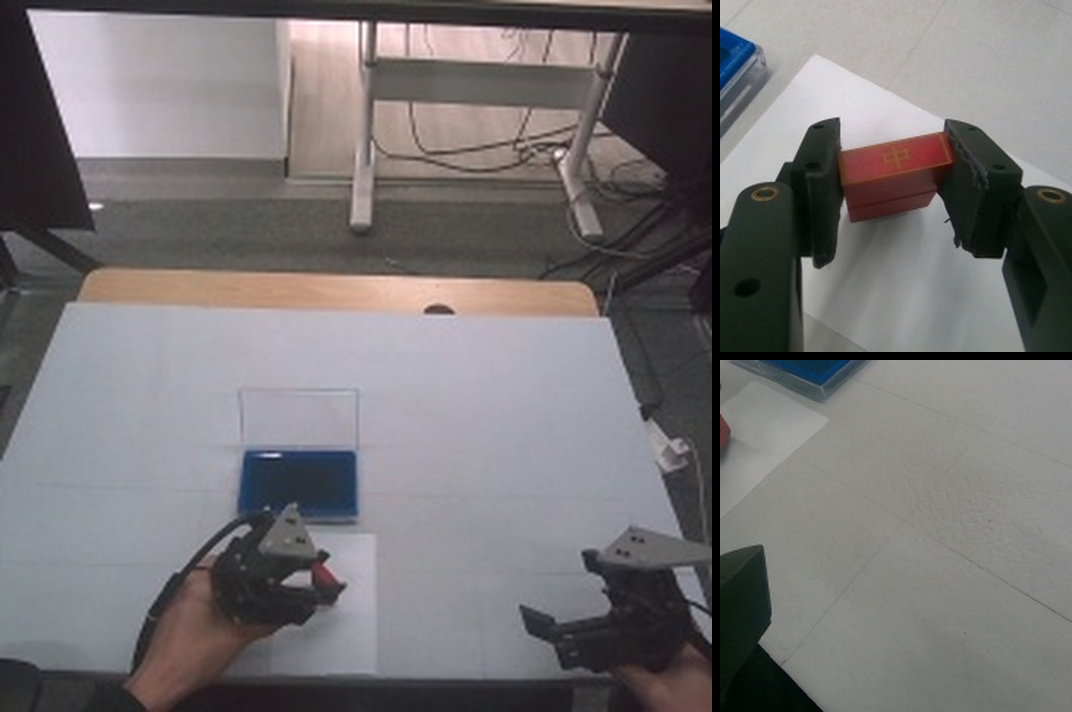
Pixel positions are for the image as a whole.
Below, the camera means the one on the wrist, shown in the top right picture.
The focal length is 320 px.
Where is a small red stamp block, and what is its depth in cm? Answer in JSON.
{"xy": [895, 175], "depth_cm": 9.8}
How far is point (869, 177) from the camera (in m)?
0.096
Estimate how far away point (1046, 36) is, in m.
0.181
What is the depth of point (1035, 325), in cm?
6.7
